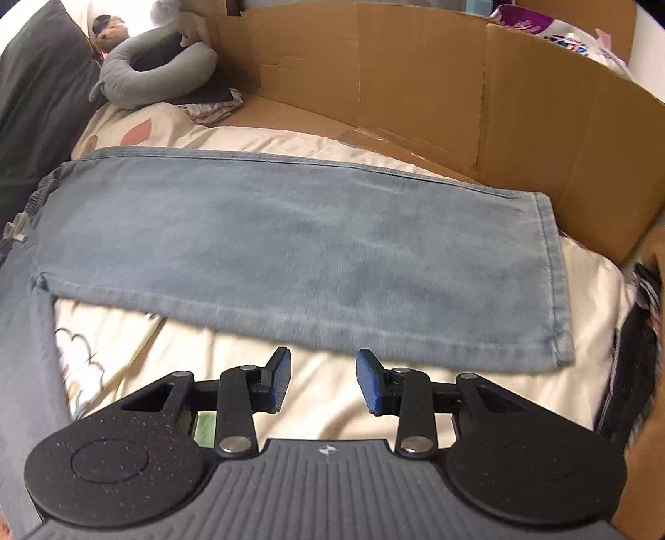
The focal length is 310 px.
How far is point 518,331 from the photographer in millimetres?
221

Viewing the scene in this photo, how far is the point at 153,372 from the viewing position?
0.24 metres

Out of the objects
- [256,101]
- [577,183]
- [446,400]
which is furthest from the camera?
[256,101]

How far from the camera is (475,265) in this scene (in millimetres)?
258

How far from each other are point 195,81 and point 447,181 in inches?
20.77

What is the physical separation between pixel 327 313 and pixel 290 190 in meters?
0.16

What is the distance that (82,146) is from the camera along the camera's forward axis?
0.46 meters

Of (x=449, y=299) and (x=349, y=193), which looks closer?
(x=449, y=299)

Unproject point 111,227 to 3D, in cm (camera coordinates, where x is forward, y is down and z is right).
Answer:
(34.4, -7.7, -30.6)

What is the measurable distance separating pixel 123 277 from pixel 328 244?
0.780 ft

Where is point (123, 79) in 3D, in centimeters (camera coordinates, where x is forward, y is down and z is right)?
(40.7, -40.7, -41.5)

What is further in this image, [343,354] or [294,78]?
[294,78]

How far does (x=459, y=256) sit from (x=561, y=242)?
0.12 metres

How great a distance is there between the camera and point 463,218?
11.37 inches

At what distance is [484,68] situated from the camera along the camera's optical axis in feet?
0.76

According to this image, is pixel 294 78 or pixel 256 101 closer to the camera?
pixel 294 78

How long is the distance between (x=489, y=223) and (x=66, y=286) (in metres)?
0.52

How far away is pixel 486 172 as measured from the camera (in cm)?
32.6

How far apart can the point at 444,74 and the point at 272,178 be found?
0.24 m

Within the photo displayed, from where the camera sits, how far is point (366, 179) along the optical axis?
1.102 feet

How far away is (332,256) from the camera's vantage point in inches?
11.08

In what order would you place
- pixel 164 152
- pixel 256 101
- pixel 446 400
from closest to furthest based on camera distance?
pixel 446 400 < pixel 164 152 < pixel 256 101

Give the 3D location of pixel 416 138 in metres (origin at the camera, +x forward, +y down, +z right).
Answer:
(0.377, -0.198, 0.116)
